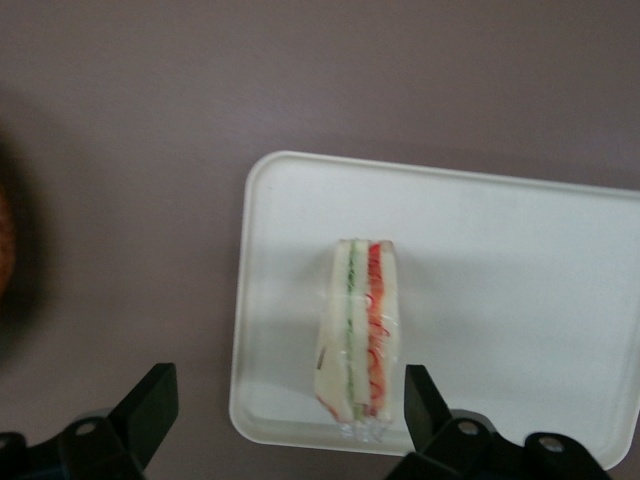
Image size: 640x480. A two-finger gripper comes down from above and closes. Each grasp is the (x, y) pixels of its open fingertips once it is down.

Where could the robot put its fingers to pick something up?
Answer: [[317, 330], [404, 341]]

